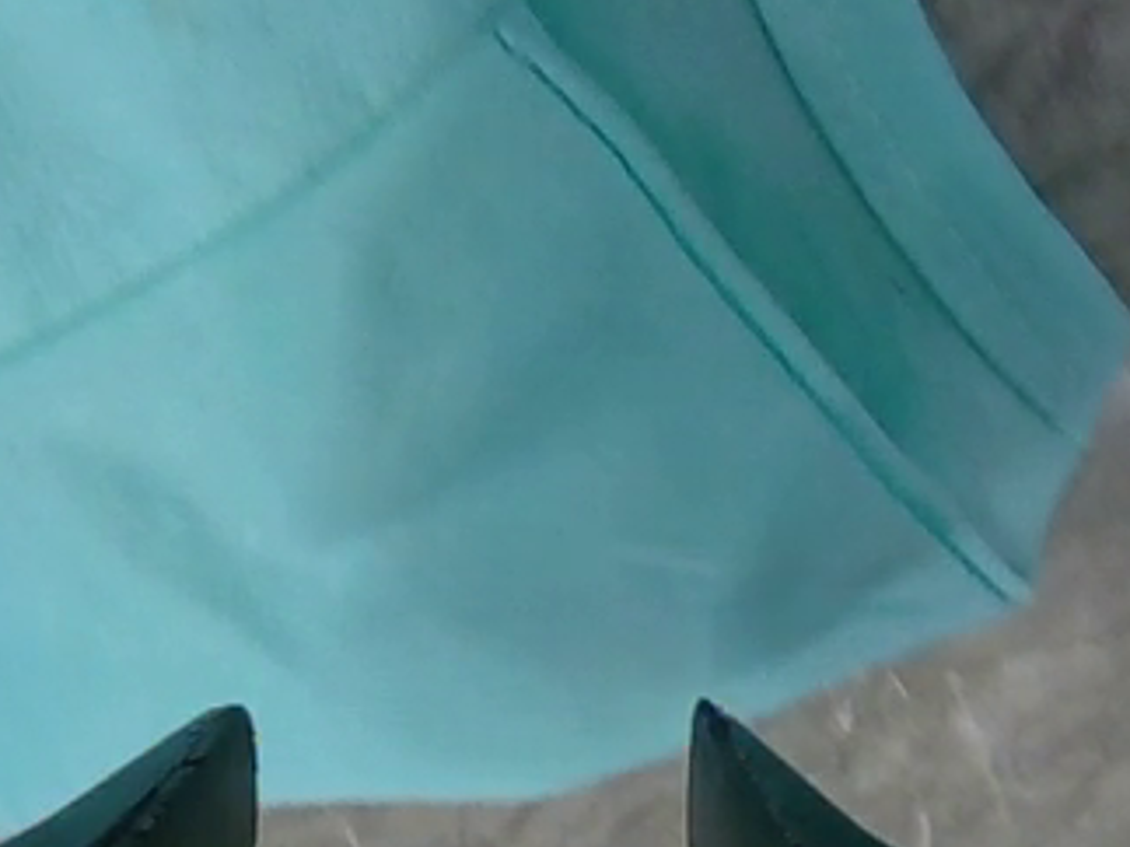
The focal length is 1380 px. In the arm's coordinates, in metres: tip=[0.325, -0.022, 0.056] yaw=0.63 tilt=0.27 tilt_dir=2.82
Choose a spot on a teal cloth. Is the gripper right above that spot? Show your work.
Teal cloth: at (47, 246)
Spot straight below the gripper: (517, 556)
Offset right in the picture ≈ -0.055 m
Offset up in the picture ≈ 0.039 m
Picture right, in the arm's axes = (cos(yaw), sin(yaw)) = (cos(0.63), sin(0.63)) = (0.808, 0.589)
Picture up, in the arm's axes = (-sin(yaw), cos(yaw)) = (-0.589, 0.808)
Move = offset right · picture right + offset up · picture up = -0.055 · (0.808, 0.589) + 0.039 · (-0.589, 0.808) = (-0.067, -0.001) m
New position = tip + move = (0.325, -0.022) + (-0.067, -0.001) = (0.258, -0.023) m
Length of the move = √((-0.067)² + (-0.001)²) = 0.067 m
Lined up (within 0.02 m)? 0.067 ≥ 0.02, so no
